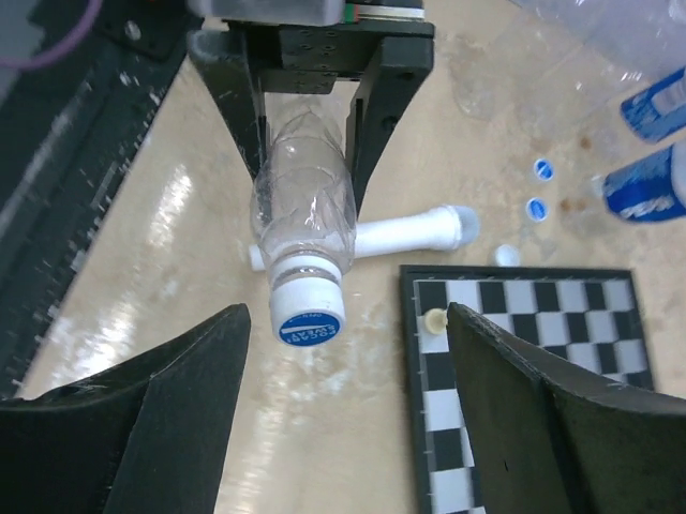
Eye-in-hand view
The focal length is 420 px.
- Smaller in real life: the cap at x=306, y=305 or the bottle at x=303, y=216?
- the cap
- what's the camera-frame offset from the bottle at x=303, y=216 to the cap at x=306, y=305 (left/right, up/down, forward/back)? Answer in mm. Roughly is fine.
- right 4 mm, down 36 mm, back 33 mm
